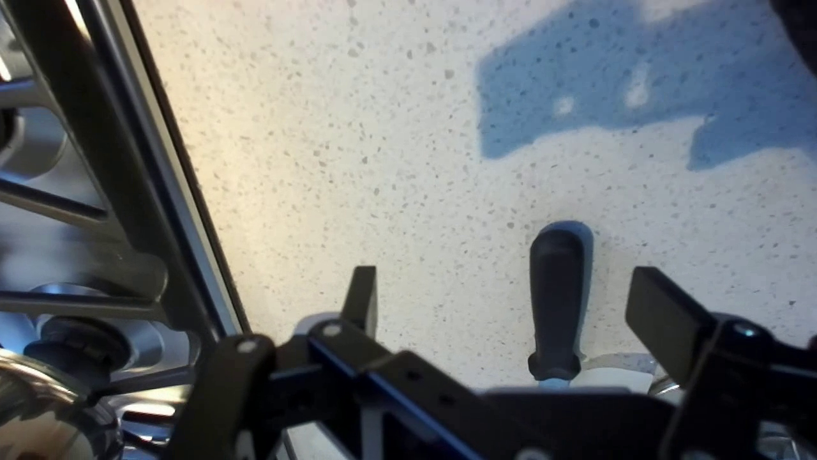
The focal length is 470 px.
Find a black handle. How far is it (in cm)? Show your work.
Location: (557, 248)
Edge pixels: (532, 304), (581, 305)
Span in pixels = √((581 - 532)² + (305 - 304)²) = 49 px
True span ≈ 2.8 cm
Depth = focal length × true span / span in pixels = 470 × 2.8 / 49 = 26.9 cm
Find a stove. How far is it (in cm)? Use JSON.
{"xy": [120, 304], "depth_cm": 26.3}
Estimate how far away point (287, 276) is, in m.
0.30
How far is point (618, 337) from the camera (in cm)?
31.1
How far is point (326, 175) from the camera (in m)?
0.25
